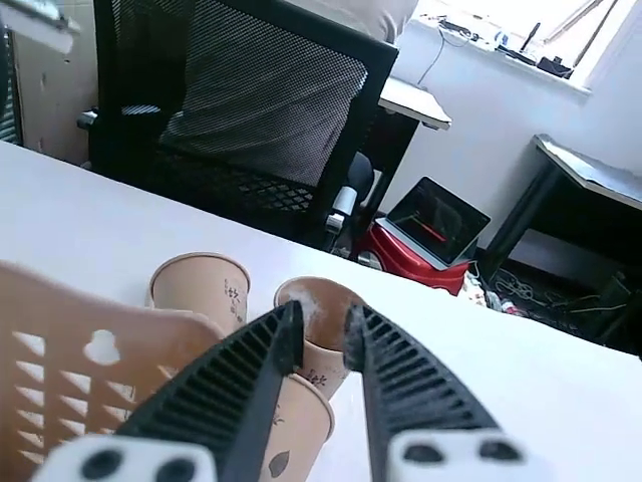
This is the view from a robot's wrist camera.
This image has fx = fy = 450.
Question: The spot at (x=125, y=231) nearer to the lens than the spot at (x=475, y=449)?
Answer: no

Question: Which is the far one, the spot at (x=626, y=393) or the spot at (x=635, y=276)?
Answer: the spot at (x=635, y=276)

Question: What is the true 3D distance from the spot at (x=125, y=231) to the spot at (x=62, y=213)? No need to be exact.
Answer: 0.06 m

